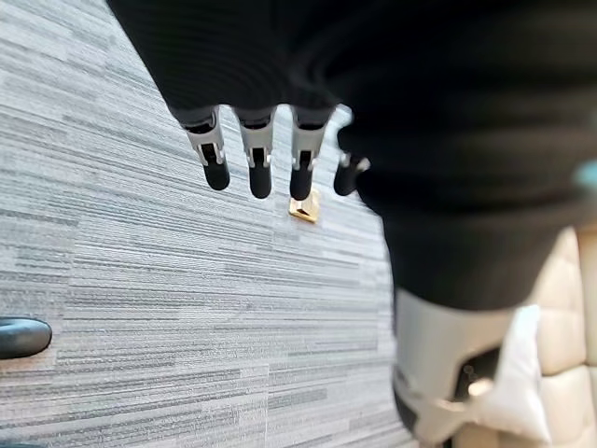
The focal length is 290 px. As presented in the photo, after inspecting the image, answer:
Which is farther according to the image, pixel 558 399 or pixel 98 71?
pixel 558 399

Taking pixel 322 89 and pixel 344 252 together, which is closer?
pixel 322 89

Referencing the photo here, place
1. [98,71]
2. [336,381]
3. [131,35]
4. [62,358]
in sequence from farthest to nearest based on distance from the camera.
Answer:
1. [336,381]
2. [98,71]
3. [62,358]
4. [131,35]

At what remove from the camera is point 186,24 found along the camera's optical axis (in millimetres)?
65

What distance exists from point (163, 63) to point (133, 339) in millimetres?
587

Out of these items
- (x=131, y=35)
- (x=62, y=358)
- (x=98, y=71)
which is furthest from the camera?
(x=98, y=71)

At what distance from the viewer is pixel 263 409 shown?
2.248 feet

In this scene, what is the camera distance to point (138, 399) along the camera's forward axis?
0.538 m

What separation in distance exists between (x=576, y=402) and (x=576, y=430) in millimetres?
90

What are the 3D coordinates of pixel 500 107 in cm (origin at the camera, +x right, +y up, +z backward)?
(3.0, 2.1, -4.6)

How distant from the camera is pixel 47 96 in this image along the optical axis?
0.504 meters

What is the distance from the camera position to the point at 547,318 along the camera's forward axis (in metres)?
0.968

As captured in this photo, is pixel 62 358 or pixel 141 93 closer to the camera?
pixel 62 358

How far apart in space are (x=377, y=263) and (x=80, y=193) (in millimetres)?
808

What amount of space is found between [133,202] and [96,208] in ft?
0.199

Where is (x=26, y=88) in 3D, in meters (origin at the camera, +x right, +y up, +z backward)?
(-0.471, 0.259, -0.489)

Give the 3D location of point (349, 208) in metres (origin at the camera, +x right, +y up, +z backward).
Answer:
(0.141, 0.104, -0.928)

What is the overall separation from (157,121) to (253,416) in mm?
674

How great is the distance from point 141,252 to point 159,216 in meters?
0.079

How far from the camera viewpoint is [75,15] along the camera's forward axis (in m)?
0.531

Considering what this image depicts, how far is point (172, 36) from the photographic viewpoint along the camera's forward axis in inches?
2.68

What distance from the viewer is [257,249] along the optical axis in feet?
2.352

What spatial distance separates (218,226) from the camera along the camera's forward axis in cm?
66.4
